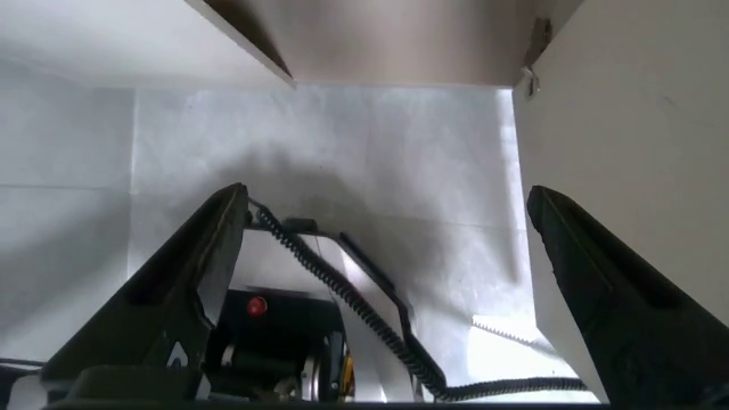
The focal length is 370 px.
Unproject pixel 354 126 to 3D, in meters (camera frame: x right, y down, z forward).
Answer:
(-0.015, -0.159, 0.773)

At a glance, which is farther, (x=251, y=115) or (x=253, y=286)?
(x=251, y=115)

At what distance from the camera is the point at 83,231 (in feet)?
2.490

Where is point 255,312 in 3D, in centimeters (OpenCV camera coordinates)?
(-16.5, 16.9, 57.5)

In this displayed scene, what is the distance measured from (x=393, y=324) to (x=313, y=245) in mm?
163

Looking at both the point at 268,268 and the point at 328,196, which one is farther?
the point at 328,196

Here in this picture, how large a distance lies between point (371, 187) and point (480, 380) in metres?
0.449

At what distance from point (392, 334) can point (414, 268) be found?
0.800ft

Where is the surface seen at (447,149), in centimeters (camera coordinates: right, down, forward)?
(16.9, -10.7, 74.0)

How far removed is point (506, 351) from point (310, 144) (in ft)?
1.898

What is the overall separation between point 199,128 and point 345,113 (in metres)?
0.333

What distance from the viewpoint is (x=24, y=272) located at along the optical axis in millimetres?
656

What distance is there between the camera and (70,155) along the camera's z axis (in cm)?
70.9

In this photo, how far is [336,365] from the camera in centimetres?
59.6

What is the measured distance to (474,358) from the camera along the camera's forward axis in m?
0.742

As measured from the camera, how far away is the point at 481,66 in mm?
603

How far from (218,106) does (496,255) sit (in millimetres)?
668

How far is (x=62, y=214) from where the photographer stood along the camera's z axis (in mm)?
709

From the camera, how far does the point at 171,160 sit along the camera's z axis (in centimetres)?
84.1

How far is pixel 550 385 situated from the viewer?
0.716m
